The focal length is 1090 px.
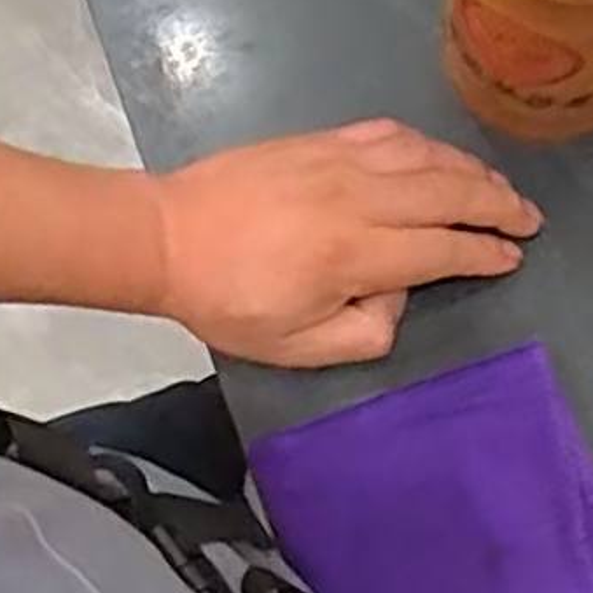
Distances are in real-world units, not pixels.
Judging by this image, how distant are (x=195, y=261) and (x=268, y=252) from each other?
0.032 m

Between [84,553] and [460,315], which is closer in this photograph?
[84,553]

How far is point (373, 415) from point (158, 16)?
235 millimetres

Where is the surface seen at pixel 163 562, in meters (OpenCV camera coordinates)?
(-0.043, 0.087, 0.368)

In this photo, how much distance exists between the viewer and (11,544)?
0.315m

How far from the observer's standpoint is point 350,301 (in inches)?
19.22

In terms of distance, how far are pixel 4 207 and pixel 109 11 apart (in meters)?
0.177

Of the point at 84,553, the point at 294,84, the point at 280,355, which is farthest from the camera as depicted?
the point at 294,84

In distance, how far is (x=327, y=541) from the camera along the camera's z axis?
0.468 metres

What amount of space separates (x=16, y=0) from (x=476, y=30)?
1.238m

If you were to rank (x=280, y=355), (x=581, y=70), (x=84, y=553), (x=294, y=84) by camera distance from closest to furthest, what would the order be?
(x=84, y=553), (x=581, y=70), (x=280, y=355), (x=294, y=84)

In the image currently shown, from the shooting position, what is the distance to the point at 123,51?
55.5cm

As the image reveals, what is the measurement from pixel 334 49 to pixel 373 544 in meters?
0.246

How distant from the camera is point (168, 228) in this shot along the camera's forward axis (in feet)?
1.565

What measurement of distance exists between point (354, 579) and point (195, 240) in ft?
0.521

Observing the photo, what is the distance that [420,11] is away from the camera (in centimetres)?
54.4

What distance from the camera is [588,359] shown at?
0.496 m

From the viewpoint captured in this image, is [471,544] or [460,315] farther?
[460,315]

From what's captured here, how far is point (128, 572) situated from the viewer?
346 millimetres

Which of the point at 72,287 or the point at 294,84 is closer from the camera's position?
the point at 72,287

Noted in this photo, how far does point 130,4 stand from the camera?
56.1cm

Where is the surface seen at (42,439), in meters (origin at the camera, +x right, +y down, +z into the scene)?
(-0.090, 0.051, 0.405)

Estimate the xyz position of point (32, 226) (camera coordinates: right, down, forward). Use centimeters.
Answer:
(-10.0, -2.7, 42.9)
